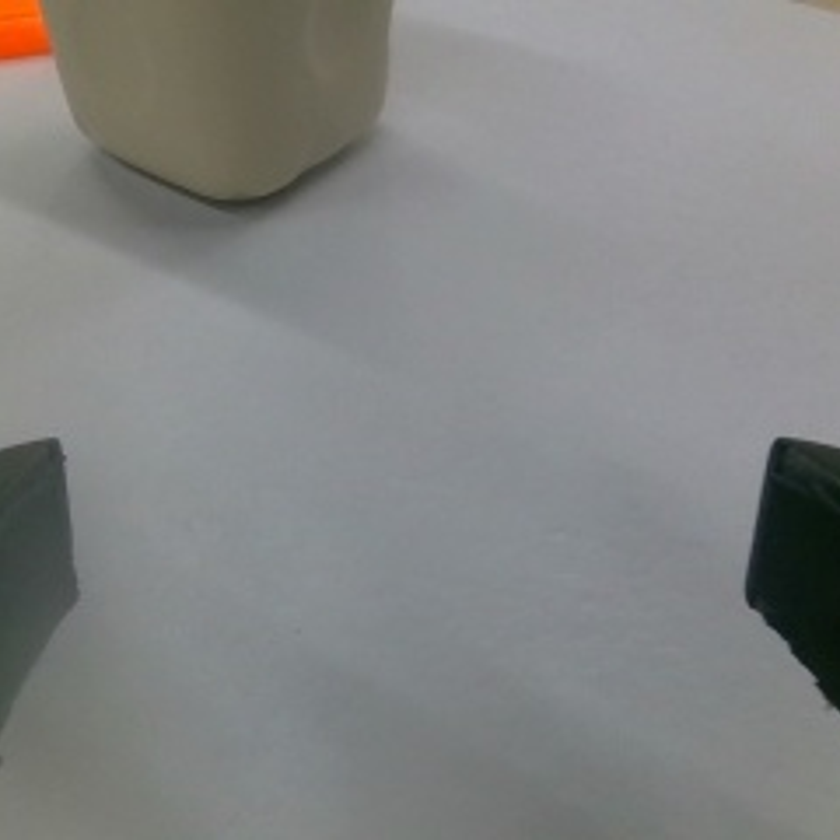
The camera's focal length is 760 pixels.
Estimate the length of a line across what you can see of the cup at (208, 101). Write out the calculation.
Physical size: about 9.4 cm
Opposite edges: (68, 101), (383, 101)
Size in pixels = 383 - 68 = 315 px
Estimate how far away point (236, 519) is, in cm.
15.5
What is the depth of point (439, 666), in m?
0.135
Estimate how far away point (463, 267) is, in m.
0.208
